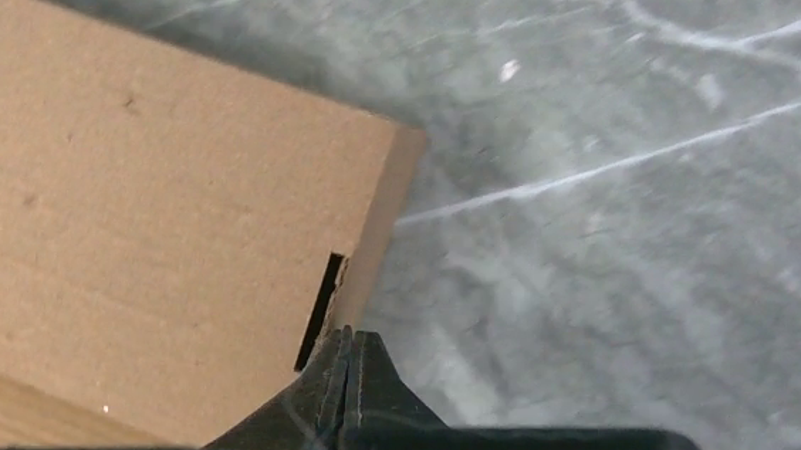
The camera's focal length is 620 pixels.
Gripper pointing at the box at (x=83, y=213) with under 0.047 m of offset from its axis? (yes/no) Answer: No
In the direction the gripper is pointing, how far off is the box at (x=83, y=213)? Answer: Looks like 0.024 m.
